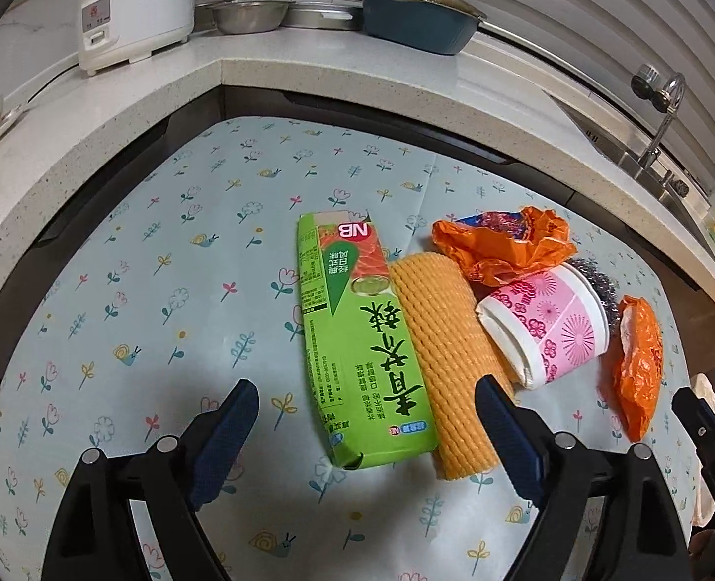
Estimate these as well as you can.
From the camera, how far is the surface at (170, 294) in centimetres? Digits only.
Answer: 17.4
Where along the depth axis is the surface at (160, 353), counting from the camera in centimetres? Digits only.
Answer: 15.1
Is the surface at (122, 286) out past 40 centimeters from the camera? True or false?
Answer: False
From where the camera stands, is the surface at (403, 524) or the surface at (302, 36) closer?
Answer: surface at (403, 524)
For the log: distance between the surface at (403, 524) and the surface at (122, 286) in centimetres? Digits only.
Answer: 23.0
Determine the distance from the surface at (160, 353) to the surface at (507, 477). In centimetres, please. Digits only.
Answer: 21.4
